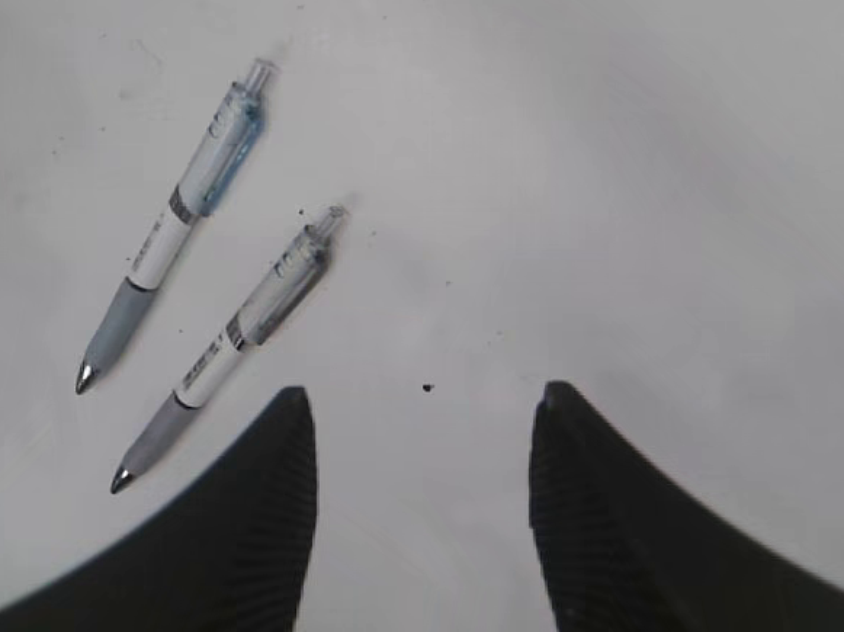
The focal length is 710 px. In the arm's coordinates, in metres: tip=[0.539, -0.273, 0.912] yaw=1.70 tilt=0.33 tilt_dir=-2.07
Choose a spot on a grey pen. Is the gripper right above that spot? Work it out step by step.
Grey pen: pixel (237, 124)
Spot straight below the gripper: (512, 248)
Offset right in the image ≈ -0.098 m
Offset up in the image ≈ 0.040 m
Image right, in the arm's axes = (cos(yaw), sin(yaw)) = (cos(1.70), sin(1.70)) = (-0.129, 0.992)
Image up, in the arm's axes = (-sin(yaw), cos(yaw)) = (-0.992, -0.129)
Move = offset right × image right + offset up × image up = -0.098 × (-0.129, 0.992) + 0.040 × (-0.992, -0.129) = (-0.027, -0.102) m
Goal = tip + move = (0.539, -0.273) + (-0.027, -0.102) = (0.512, -0.375) m
Distance to move = √((-0.027)² + (-0.102)²) = 0.106 m
Lined up (within 0.02 m)? 0.106 ≥ 0.02, so no
